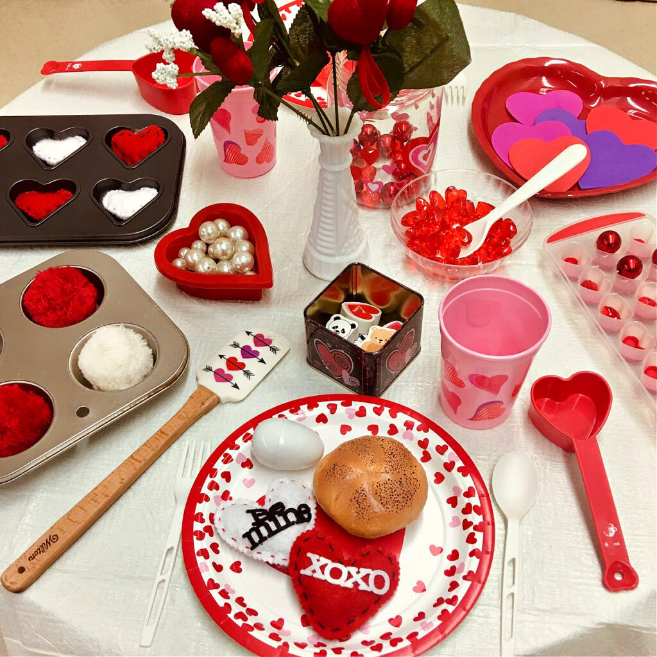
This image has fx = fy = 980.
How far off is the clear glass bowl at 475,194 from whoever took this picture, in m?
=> 0.873 m.
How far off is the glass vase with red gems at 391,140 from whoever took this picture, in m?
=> 0.852 m.
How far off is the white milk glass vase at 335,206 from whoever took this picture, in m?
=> 0.779 m.
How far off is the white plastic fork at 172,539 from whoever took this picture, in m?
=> 0.675 m.
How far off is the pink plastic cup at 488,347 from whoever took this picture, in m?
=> 0.733 m.
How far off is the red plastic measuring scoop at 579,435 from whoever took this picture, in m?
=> 0.710 m.
